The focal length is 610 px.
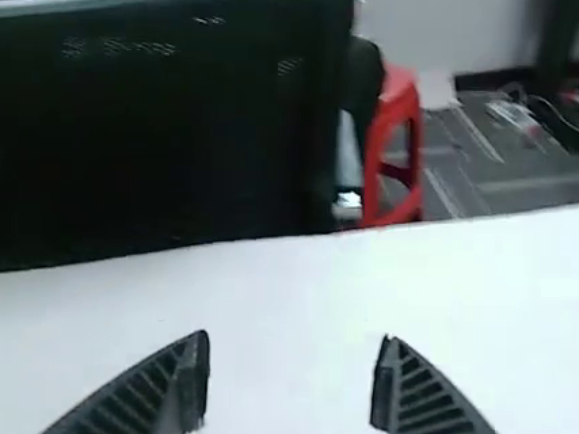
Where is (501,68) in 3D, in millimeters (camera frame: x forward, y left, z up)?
(2175, -716, 501)

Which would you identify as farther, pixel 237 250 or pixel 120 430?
pixel 237 250

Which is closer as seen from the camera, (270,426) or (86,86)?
(270,426)

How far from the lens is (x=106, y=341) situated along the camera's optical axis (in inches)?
15.05

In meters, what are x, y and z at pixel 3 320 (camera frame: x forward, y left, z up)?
(0.404, 0.195, -0.071)

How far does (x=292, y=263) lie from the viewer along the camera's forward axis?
433mm

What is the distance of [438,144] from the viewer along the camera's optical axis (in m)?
1.91

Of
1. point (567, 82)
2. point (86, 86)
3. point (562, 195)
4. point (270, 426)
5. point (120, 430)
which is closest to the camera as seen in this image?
point (120, 430)

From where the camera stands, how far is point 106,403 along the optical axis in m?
0.10

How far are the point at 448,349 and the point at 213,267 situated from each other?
170 millimetres

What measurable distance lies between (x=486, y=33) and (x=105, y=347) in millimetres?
2027

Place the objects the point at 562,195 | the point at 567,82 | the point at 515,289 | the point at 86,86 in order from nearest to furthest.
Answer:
the point at 515,289
the point at 86,86
the point at 562,195
the point at 567,82

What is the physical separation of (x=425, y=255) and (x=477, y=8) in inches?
72.91

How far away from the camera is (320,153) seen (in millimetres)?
588

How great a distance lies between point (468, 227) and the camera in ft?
1.49

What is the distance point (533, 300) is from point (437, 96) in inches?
72.69

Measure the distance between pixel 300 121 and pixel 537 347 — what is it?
28.7cm

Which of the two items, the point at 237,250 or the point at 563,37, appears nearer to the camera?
the point at 237,250

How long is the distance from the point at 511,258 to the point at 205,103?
0.895ft

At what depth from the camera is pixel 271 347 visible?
1.210 feet

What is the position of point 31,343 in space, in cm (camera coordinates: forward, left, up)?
(38.4, 16.7, -8.2)

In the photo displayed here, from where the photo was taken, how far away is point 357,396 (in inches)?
13.25

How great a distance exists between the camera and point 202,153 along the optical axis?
57.1cm
